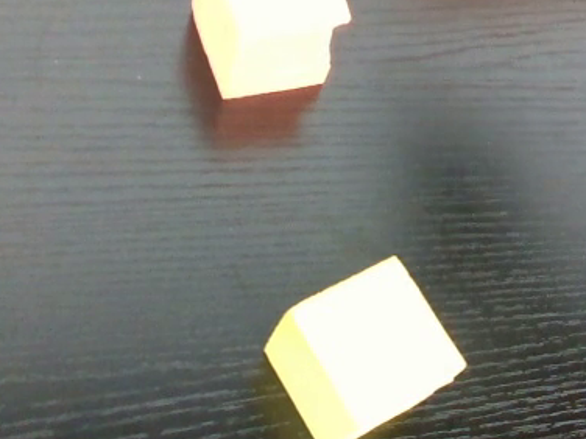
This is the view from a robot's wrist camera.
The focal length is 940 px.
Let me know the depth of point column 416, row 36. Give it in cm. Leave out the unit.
34.7
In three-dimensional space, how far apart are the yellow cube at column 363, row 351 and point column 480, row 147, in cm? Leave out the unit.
11.6
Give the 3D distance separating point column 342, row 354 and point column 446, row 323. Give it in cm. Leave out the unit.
6.4
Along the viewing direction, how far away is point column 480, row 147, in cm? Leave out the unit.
33.1
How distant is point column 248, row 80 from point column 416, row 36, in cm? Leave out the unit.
7.3
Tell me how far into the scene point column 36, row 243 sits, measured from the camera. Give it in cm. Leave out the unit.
27.9
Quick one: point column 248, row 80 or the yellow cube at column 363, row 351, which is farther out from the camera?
point column 248, row 80
